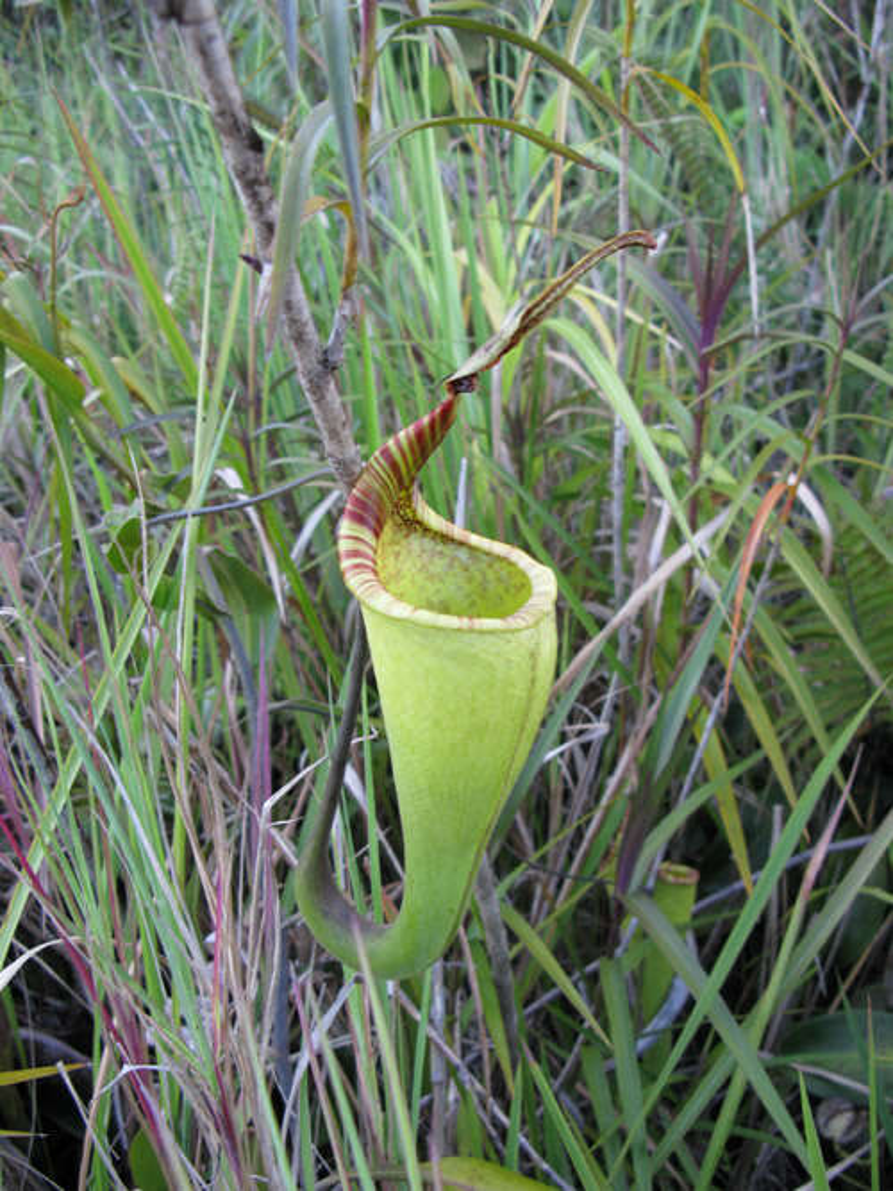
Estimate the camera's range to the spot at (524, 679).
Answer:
I'd say 33.7cm.
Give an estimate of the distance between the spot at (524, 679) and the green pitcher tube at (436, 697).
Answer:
2.4cm or so.
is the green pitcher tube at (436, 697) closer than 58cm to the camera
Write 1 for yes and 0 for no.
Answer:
1
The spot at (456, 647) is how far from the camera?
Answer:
It's roughly 32.9cm from the lens.
